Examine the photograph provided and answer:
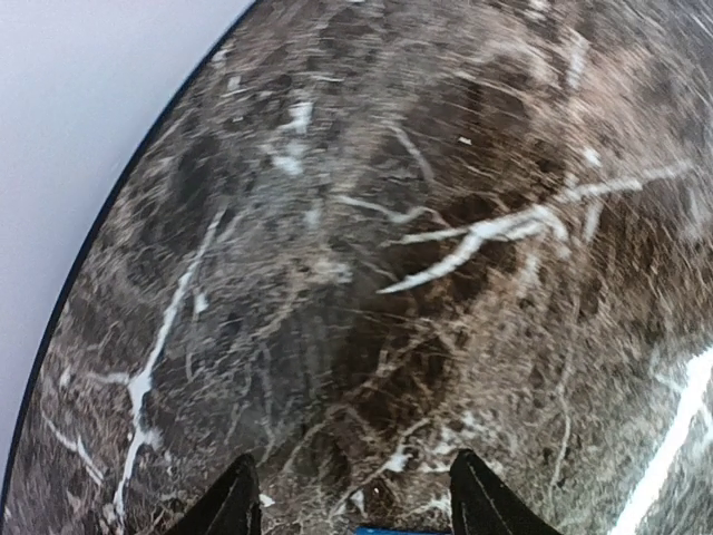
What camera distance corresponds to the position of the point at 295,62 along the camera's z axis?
0.631 feet

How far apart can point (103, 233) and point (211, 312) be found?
98 millimetres

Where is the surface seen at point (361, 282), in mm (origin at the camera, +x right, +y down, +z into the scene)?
(6, 5, 156)

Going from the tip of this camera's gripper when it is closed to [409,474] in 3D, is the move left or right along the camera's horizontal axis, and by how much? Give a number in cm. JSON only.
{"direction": "right", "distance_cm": 2.2}

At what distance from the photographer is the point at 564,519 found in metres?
0.114

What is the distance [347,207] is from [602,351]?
0.124 metres

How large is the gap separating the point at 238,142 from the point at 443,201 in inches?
4.28

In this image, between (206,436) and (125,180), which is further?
(125,180)

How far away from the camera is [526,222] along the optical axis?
0.146 metres

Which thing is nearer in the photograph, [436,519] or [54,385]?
[436,519]

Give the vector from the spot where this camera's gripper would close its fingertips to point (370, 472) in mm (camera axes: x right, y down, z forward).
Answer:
(7, 27, 45)

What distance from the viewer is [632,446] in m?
0.114

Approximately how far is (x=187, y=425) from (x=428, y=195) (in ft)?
0.495

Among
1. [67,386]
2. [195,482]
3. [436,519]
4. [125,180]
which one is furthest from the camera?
[125,180]

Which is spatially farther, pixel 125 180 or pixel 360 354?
pixel 125 180

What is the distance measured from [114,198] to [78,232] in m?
0.033

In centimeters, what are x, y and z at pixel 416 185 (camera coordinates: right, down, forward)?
(3.0, -3.6, 16.0)

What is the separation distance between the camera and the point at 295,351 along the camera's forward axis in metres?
0.156

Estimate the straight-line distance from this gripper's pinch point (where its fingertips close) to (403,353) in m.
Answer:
0.061

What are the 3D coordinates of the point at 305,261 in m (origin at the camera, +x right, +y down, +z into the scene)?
(-0.018, -0.003, 0.163)

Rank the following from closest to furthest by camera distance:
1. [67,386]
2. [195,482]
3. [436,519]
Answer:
[436,519]
[195,482]
[67,386]

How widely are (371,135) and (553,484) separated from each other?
6.72 inches

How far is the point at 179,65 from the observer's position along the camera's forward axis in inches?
8.56

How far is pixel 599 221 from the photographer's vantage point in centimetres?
13.8

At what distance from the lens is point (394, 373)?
0.475 ft

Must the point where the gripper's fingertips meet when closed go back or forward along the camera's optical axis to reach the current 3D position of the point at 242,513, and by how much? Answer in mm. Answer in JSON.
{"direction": "back", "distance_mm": 28}

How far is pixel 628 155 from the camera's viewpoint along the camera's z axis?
0.140 metres
